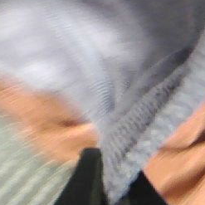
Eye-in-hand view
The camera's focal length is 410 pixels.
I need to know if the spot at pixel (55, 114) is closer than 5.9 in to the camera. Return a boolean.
false
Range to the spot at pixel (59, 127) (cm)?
29.7 cm
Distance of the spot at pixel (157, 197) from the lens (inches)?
3.6 in
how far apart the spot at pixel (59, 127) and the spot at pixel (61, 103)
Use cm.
1.8 cm
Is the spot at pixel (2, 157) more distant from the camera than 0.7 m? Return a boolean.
false
